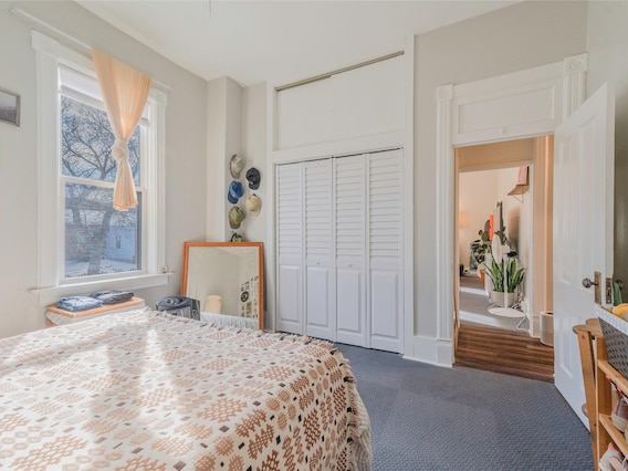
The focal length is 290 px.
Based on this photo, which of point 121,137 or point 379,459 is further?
point 121,137

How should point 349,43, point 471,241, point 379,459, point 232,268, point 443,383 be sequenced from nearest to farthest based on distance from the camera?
point 379,459 → point 443,383 → point 349,43 → point 232,268 → point 471,241

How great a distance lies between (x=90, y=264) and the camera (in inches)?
102

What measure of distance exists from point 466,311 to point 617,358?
12.0 feet

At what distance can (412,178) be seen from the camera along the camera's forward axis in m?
2.68

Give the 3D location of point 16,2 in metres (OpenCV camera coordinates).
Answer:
(-2.02, -1.58, 2.08)

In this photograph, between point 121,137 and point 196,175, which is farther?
point 196,175

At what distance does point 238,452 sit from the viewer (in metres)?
0.69

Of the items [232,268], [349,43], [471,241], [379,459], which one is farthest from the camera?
[471,241]

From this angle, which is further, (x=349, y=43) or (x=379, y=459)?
(x=349, y=43)

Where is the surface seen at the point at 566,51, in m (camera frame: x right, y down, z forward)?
(1.91, -1.39, 2.15)

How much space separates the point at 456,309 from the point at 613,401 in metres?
2.24

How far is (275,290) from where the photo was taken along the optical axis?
345cm

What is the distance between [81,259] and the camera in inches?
100

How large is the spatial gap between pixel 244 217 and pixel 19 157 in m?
1.96

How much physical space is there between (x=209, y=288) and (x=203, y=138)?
1747 mm

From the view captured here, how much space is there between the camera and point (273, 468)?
782 millimetres

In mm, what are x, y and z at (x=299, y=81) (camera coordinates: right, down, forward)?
(-162, -1735, 3319)

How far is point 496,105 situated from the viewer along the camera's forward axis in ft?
7.81

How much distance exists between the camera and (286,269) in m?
3.40

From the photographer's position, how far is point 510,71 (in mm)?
2332

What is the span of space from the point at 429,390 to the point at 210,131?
348cm

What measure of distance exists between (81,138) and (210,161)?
4.11 ft
